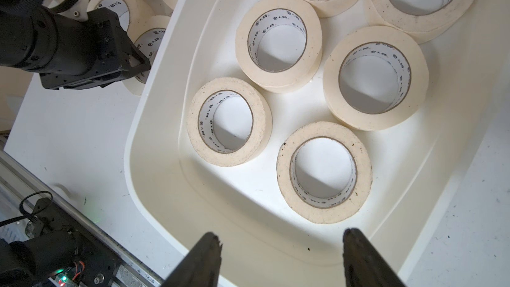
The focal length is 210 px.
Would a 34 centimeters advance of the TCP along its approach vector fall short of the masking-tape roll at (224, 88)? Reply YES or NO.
NO
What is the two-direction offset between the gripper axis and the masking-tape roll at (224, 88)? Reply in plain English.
7.6 centimeters left and 0.6 centimeters up.
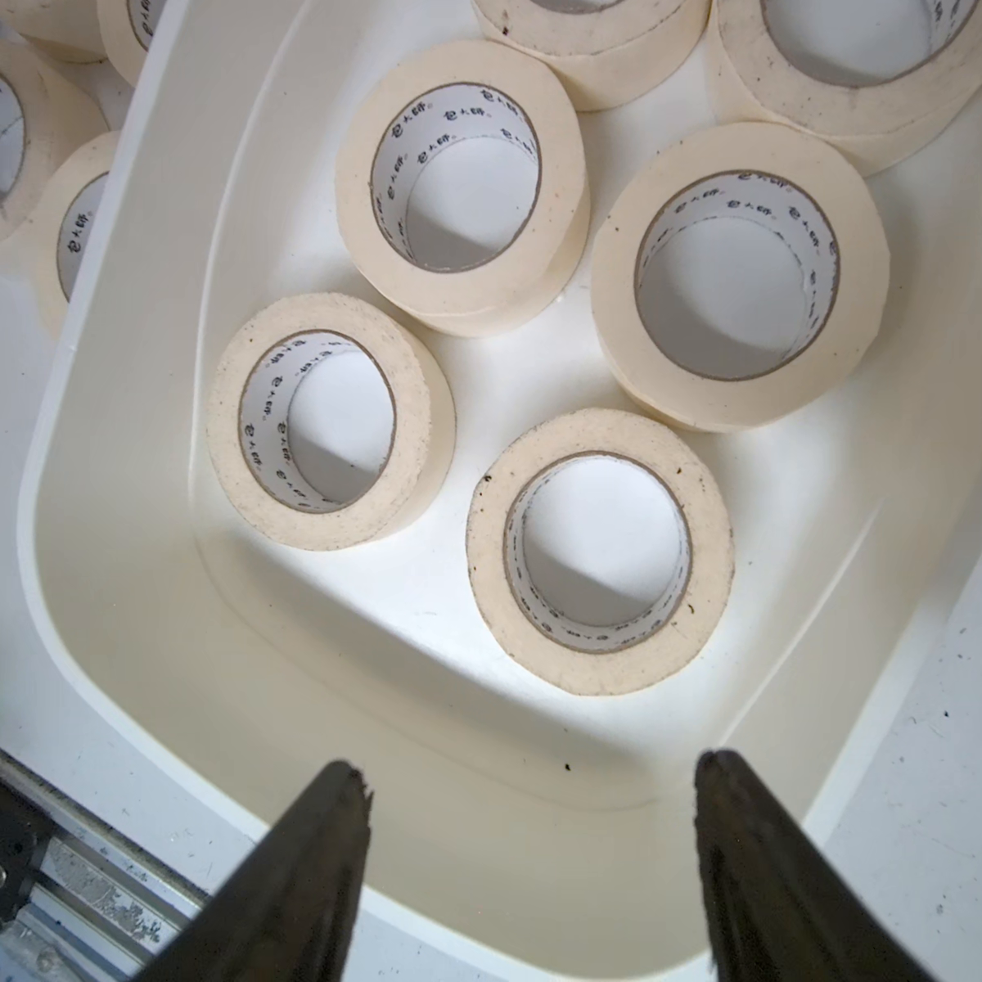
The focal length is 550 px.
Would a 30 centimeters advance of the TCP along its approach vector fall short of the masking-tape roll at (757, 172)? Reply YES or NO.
NO
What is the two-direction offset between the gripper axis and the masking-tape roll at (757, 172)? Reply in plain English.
9.2 centimeters right and 9.4 centimeters up.
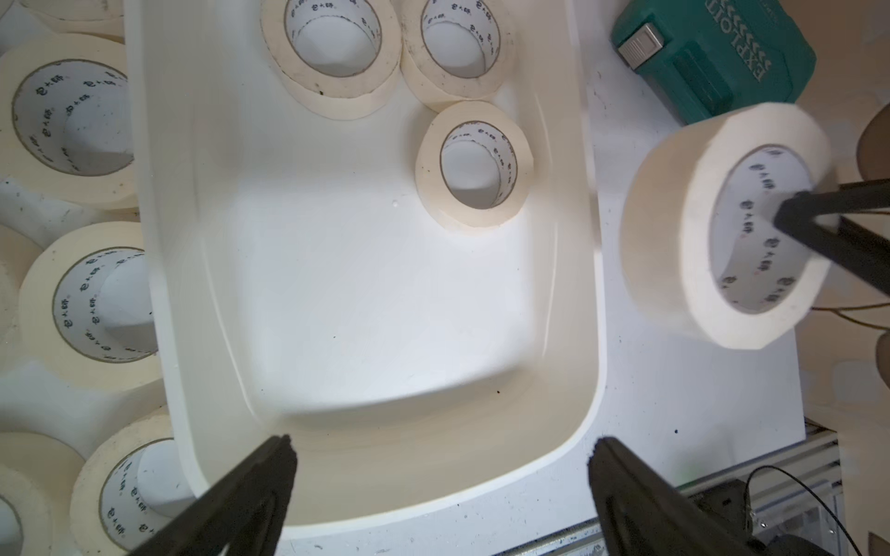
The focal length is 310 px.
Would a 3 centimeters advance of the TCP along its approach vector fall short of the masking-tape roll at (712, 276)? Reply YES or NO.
YES
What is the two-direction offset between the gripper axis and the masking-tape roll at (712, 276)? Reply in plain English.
13.3 centimeters right and 1.9 centimeters up.
